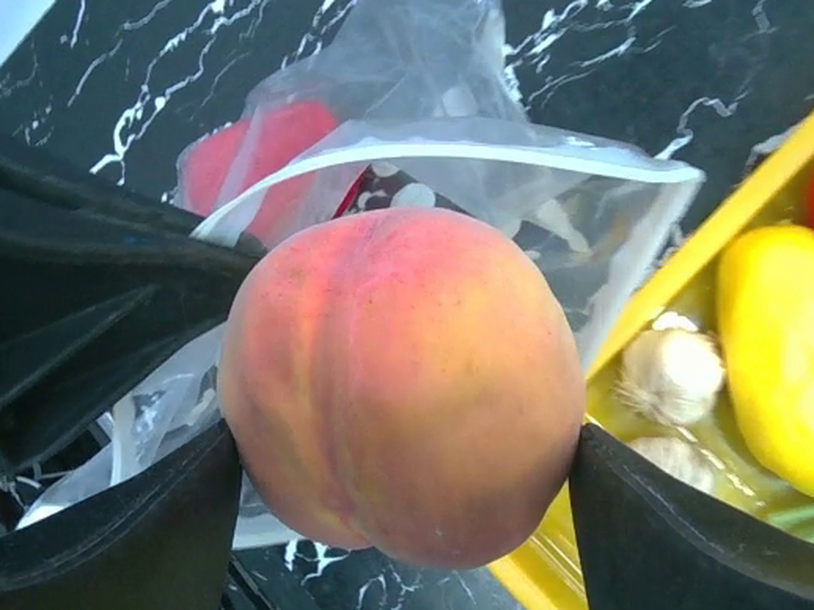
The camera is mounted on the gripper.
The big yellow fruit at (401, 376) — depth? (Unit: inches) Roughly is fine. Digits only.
5

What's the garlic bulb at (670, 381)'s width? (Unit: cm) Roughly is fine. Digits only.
4

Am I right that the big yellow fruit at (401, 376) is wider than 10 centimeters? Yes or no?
No

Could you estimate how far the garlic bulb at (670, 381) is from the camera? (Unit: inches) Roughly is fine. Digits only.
12

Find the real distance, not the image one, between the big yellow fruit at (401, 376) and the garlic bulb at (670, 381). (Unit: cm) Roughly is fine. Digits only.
21

